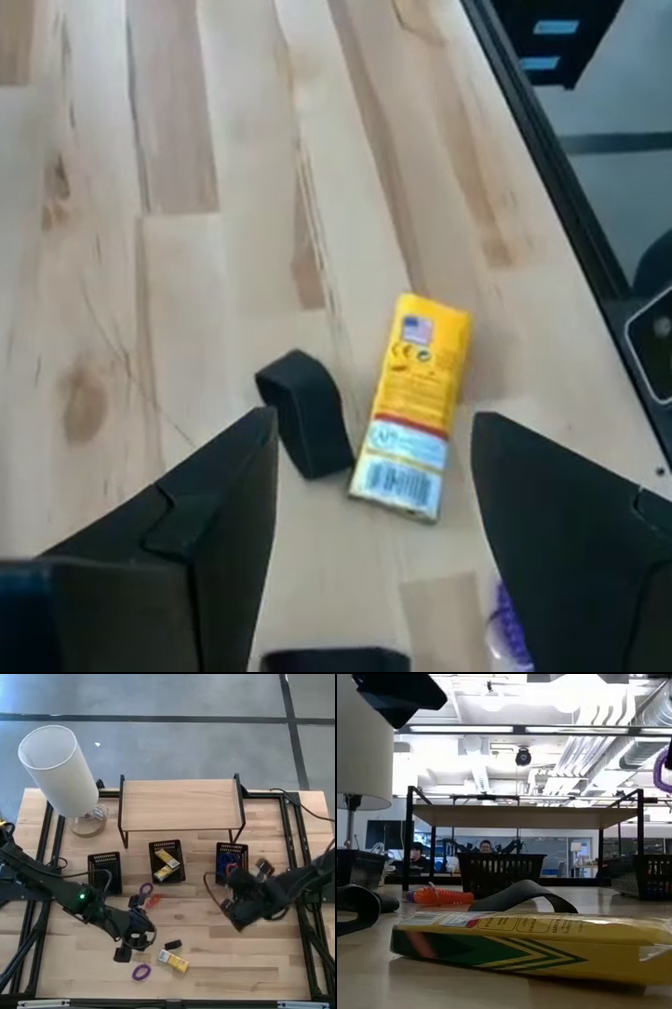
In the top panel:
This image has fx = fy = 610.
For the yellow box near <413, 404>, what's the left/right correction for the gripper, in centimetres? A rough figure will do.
3 cm right
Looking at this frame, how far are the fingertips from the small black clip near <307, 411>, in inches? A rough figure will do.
5 in
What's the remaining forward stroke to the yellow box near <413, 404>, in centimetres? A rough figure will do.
13 cm
